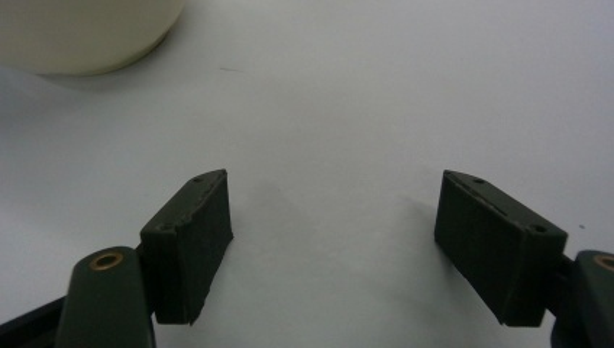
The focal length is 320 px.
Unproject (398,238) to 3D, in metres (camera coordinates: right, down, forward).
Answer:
(0.034, 0.024, 0.115)

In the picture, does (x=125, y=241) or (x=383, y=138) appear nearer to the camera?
(x=125, y=241)

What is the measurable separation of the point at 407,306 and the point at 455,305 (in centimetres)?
1.5

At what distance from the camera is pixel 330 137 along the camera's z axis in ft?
0.44

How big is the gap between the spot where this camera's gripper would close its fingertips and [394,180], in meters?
0.03

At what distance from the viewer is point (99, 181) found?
12.3cm

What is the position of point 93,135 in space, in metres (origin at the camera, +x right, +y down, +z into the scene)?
(-0.091, -0.016, 0.133)

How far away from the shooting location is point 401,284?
10.7 centimetres

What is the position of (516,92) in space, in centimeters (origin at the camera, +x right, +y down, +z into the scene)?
(10.0, -3.9, 14.9)

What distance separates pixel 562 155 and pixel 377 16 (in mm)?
113

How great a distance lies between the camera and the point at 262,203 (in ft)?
0.39

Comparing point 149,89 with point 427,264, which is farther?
point 149,89

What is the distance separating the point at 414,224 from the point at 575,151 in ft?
0.27

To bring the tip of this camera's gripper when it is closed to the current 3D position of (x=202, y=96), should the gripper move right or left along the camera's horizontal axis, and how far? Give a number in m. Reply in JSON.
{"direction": "left", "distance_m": 0.057}

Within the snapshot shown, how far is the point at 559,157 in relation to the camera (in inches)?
5.21

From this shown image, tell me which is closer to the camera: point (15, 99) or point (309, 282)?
point (309, 282)

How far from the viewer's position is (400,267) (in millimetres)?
110

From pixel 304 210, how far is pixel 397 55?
96 mm

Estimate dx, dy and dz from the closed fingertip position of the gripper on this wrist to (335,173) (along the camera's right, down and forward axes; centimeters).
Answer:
(0.3, -0.7, 1.4)

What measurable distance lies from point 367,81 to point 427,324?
0.10 meters

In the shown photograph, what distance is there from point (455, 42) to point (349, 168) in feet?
0.32

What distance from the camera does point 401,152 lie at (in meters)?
0.13

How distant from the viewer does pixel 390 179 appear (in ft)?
0.41

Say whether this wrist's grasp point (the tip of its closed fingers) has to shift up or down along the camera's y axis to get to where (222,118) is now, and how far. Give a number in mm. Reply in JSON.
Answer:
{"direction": "up", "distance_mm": 31}

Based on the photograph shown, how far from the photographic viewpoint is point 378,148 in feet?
0.43
